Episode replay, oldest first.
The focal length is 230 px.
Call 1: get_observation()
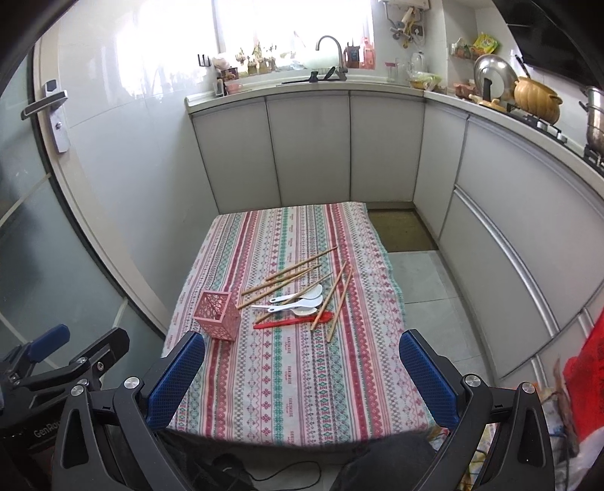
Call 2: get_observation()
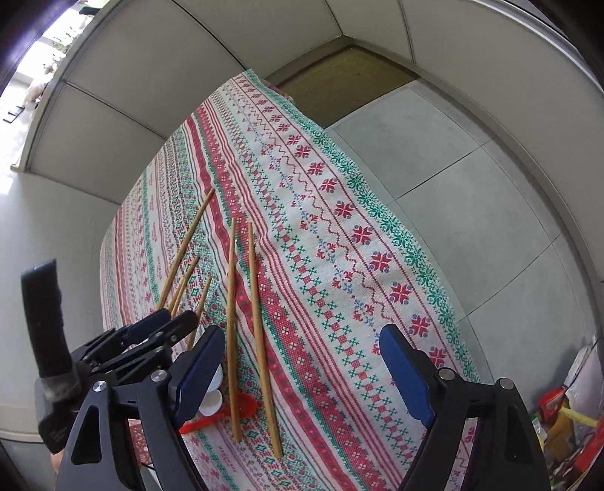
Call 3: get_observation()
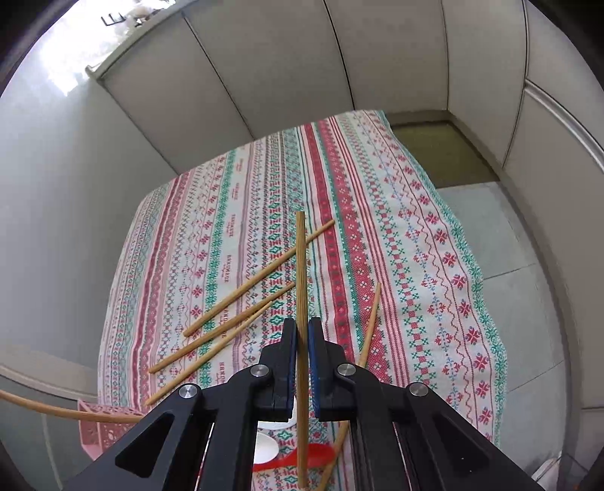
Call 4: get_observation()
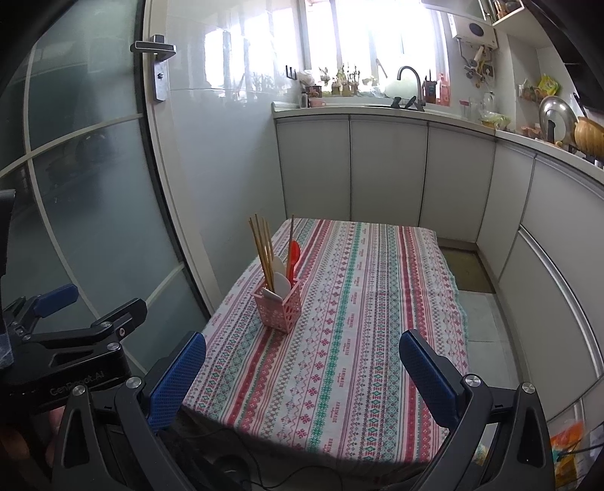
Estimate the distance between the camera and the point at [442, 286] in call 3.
20.0 cm.
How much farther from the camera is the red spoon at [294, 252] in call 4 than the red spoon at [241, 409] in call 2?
27.4 cm.
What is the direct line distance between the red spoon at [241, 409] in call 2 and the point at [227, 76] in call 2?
93.9 cm.
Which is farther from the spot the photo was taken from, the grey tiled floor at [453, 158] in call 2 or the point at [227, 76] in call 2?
The point at [227, 76] in call 2.
